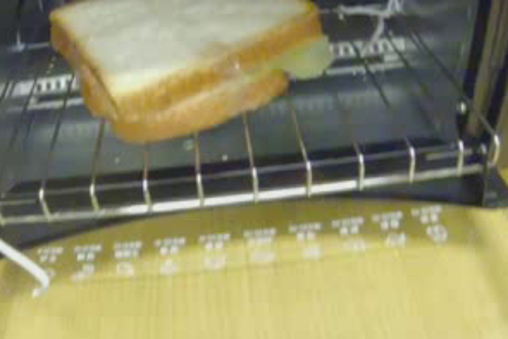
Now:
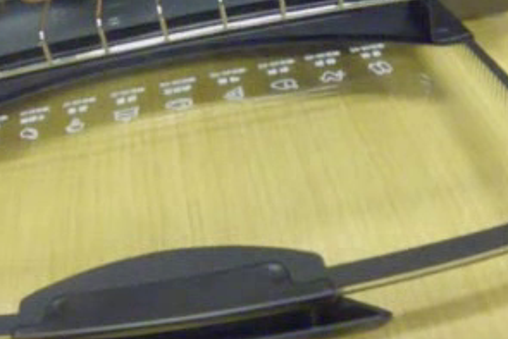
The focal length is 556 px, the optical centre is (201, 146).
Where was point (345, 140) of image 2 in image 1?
[394, 279]
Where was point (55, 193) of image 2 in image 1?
[134, 310]
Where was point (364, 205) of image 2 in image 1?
out of view
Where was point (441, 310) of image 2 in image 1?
out of view
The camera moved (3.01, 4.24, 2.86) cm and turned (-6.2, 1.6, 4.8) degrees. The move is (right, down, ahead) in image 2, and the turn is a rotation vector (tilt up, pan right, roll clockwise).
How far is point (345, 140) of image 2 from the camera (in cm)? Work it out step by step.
Same point in image 1: (394, 279)
Lens distortion: too large to triangulate
Depth ≈ 23.5 cm
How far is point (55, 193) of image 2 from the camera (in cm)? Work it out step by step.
Same point in image 1: (134, 310)
Lens distortion: too large to triangulate
Depth ≈ 23.7 cm
